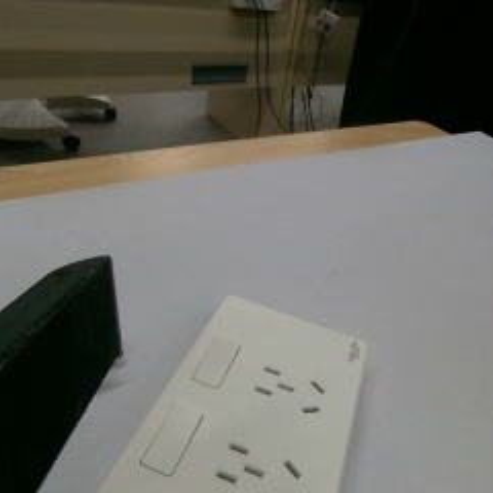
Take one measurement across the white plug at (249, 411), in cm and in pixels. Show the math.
Actual size ≈ 8.4 cm
Endpoints: (163, 393), (348, 433)
Size in the image = √((348 − 163)² + (433 − 393)²) = 189 px
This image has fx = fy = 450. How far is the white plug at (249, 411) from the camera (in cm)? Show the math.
Depth = focal length × actual size ÷ size in the image = 450 × 8.4 ÷ 189 = 20.0 cm
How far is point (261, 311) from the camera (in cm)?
25.0
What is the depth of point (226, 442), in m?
0.184
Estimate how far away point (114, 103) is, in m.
2.038
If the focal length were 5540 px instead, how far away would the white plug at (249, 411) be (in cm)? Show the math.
Depth = focal length × actual size ÷ size in the image = 5540 × 8.4 ÷ 189 = 246.2 cm
